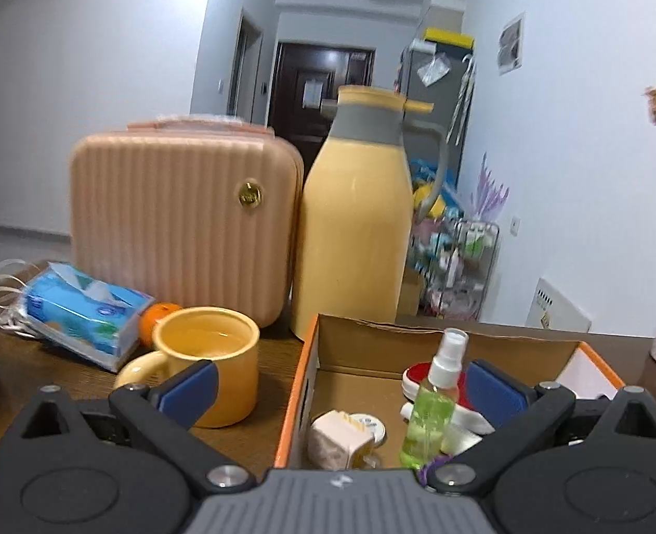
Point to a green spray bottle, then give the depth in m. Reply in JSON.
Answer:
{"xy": [433, 409], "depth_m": 0.278}

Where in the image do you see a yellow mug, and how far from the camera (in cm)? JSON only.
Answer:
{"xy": [235, 384], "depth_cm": 31.5}

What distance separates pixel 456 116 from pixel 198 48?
1.978 metres

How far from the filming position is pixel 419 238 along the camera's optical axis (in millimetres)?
2715

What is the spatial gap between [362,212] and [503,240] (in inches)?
67.27

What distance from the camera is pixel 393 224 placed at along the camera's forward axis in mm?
443

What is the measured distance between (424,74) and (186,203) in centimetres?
278.7

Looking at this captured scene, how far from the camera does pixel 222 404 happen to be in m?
0.312

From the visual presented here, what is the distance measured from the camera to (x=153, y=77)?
233.0cm

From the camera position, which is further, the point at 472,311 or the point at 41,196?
the point at 41,196

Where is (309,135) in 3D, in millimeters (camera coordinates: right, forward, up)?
(-230, 4501, 1585)

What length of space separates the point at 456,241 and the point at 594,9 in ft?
4.536

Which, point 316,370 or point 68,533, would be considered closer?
point 68,533

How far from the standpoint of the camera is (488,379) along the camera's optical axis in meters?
0.117

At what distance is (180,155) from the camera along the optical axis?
1.328 feet

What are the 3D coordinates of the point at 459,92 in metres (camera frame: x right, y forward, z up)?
(1.007, 2.680, 1.351)

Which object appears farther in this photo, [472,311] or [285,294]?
[472,311]

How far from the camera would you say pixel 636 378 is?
44.0 cm

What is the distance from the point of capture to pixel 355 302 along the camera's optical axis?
457mm

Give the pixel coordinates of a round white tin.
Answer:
[371, 424]
